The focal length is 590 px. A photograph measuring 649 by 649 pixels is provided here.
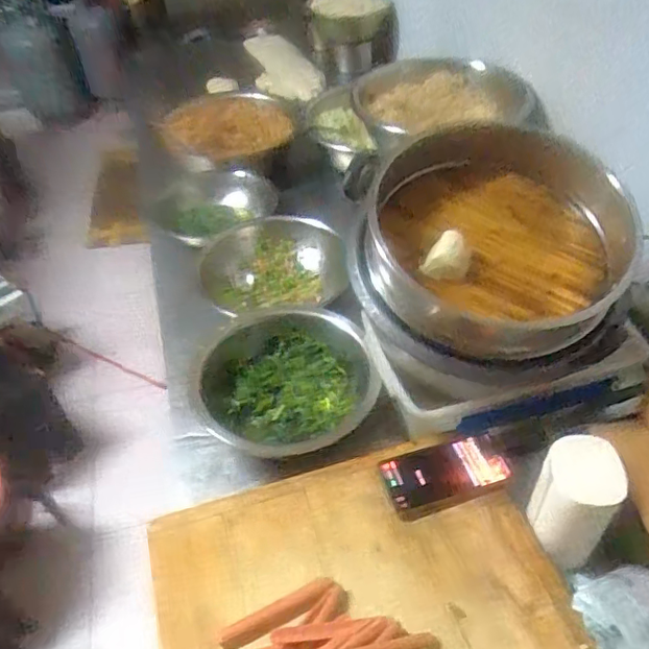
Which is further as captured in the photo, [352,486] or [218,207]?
[218,207]

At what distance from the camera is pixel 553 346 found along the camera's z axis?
2.291 ft

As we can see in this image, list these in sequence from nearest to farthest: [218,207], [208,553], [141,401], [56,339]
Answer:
[208,553], [218,207], [141,401], [56,339]

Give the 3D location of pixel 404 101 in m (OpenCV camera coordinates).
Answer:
(0.169, -0.472, 1.257)

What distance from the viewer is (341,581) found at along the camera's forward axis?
0.678m

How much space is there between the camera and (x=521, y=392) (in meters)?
0.780

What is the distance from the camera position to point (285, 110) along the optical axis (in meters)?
1.331

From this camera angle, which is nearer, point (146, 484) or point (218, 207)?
point (218, 207)

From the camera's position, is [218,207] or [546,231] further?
[218,207]

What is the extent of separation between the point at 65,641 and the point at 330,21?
190.5cm

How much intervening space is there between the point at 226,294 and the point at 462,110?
0.684 meters

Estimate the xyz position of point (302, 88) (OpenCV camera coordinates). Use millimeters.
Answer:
(-79, -828, 2076)

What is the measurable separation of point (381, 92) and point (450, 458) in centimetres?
82.8

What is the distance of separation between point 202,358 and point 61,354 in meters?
1.279

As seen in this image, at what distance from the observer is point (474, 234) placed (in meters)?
0.794

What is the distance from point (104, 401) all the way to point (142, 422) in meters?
0.153

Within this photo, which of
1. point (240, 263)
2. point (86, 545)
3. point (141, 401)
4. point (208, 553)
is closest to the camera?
point (208, 553)

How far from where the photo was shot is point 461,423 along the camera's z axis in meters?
0.798

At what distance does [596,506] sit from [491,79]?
1001 millimetres

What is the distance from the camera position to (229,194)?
1.298 metres

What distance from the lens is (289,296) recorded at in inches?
43.20

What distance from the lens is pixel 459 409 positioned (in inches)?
30.70

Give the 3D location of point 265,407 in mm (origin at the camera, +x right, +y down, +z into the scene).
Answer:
(-88, 124, 887)
